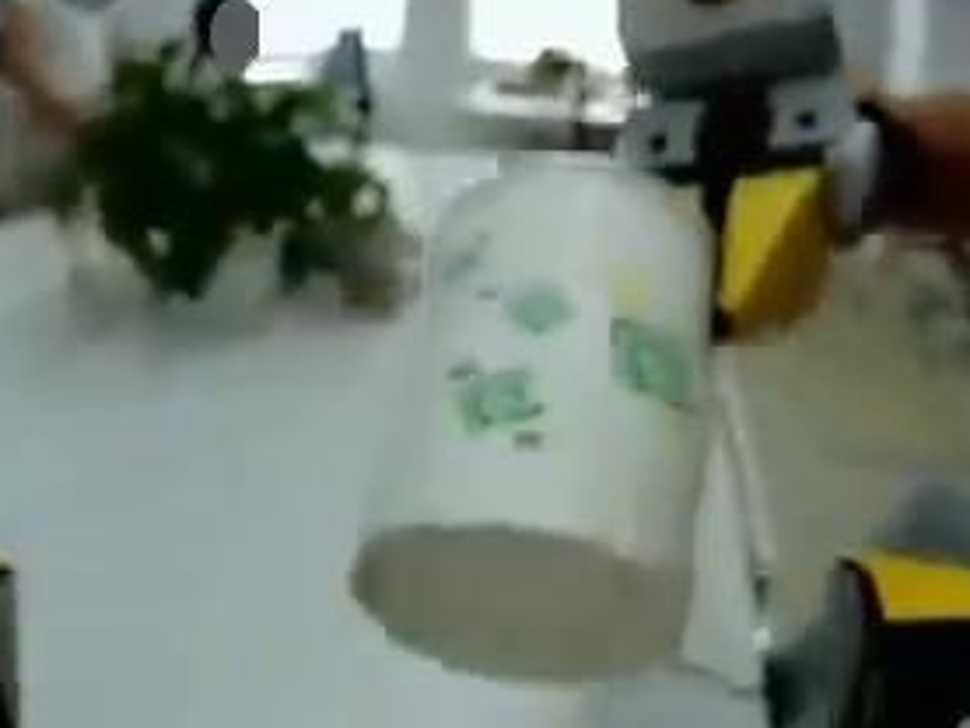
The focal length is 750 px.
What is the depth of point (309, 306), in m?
0.95
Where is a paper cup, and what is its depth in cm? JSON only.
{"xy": [534, 540], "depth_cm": 10.7}
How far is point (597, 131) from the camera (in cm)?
317.6
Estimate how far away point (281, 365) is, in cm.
78.0
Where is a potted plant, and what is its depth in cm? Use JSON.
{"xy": [232, 183], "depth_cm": 77.4}
